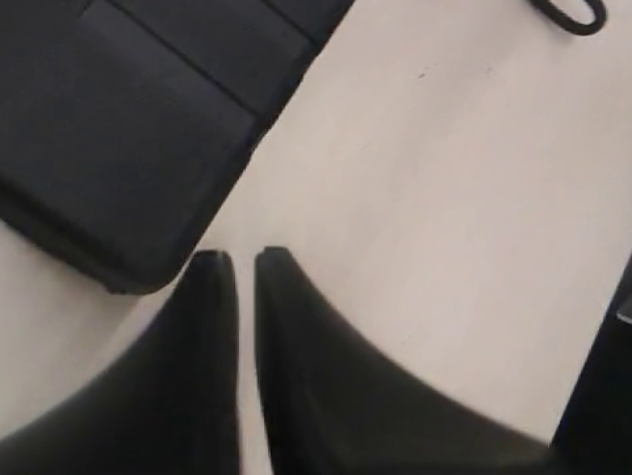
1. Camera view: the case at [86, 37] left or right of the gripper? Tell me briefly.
Measured against the claw, the case at [86, 37] lies left.
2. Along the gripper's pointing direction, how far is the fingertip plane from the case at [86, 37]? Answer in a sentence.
Moving straight along its axis, the tool tip reaches the level of the case at [86, 37] after 110 millimeters.
